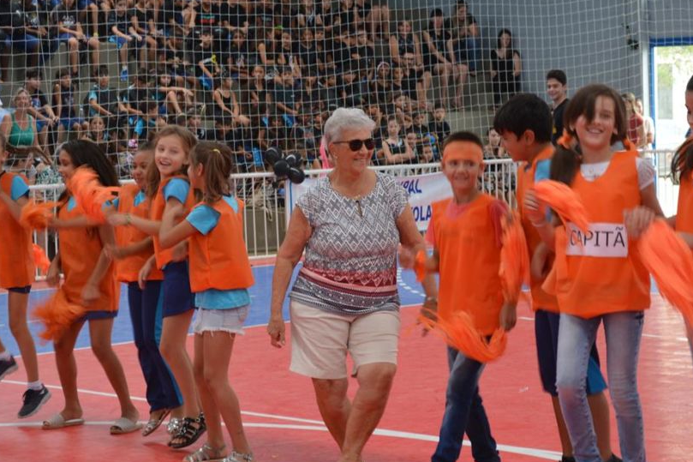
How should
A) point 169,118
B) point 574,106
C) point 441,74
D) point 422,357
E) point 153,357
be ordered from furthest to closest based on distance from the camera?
point 441,74 > point 169,118 > point 422,357 > point 153,357 > point 574,106

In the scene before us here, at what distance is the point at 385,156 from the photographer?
1967 centimetres

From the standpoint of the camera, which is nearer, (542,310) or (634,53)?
(542,310)

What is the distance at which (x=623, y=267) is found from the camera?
5.04 m

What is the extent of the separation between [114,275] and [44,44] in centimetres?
1189

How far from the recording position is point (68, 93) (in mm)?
17934

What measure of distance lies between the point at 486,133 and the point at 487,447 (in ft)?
57.4

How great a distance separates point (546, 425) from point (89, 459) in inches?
96.9

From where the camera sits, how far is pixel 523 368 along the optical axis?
894cm

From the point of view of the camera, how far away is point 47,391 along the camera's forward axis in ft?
25.8

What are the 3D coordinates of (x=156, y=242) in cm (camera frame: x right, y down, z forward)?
(-100, 6, 687)

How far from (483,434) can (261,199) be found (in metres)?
12.1

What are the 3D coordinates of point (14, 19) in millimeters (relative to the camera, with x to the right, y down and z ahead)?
(-4702, -2993, 18422)

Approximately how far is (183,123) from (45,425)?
11252mm

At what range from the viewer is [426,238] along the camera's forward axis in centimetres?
613

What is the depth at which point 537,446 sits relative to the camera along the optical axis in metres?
6.66

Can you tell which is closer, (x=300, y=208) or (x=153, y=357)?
(x=300, y=208)

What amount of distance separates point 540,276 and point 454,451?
0.84m

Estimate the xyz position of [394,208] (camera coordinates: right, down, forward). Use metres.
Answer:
(0.23, -0.10, 6.12)

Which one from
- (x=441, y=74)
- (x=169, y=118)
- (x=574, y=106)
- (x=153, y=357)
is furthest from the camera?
(x=441, y=74)

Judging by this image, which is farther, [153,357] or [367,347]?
[153,357]

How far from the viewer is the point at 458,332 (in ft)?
18.1

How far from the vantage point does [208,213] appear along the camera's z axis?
6.44 meters
